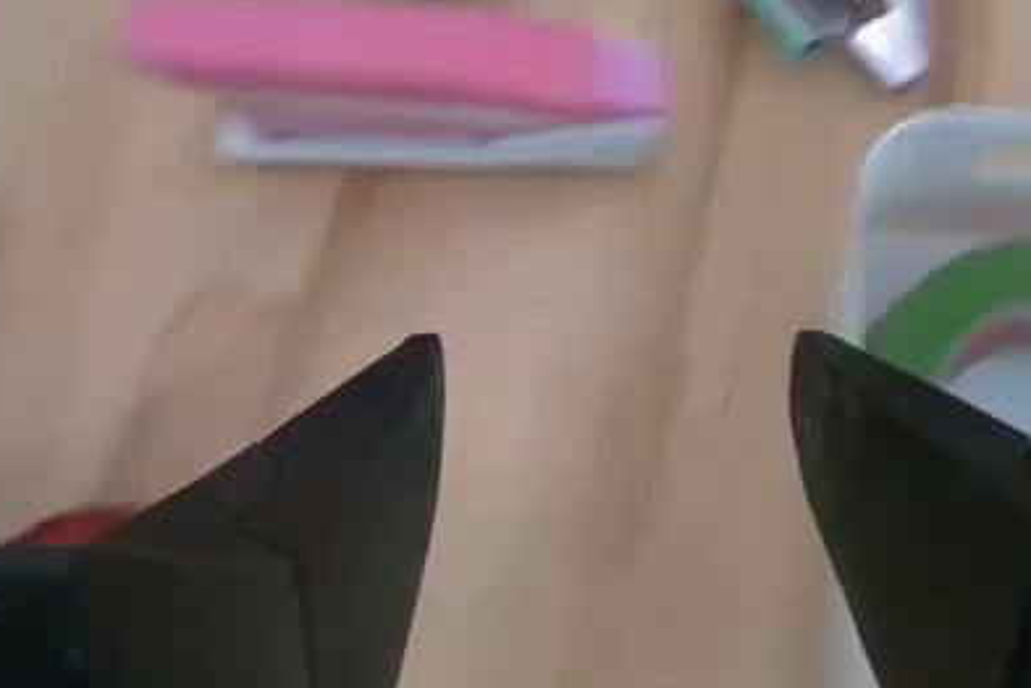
Input: The pink stapler is not as close as the green tape roll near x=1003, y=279 to which side edge of the photo, right or left?
Output: Right.
Input: When passing the green tape roll over to the pink stapler, does the object travel rightward in the photo?
Output: No.
Input: A horizontal line sweeps down the photo from the top edge. Which of the green tape roll or the pink stapler does it touch first?
Output: The pink stapler.
Input: If your eyes travel up the frame, which of the pink stapler or the green tape roll is the final one they meet?
Output: The pink stapler.
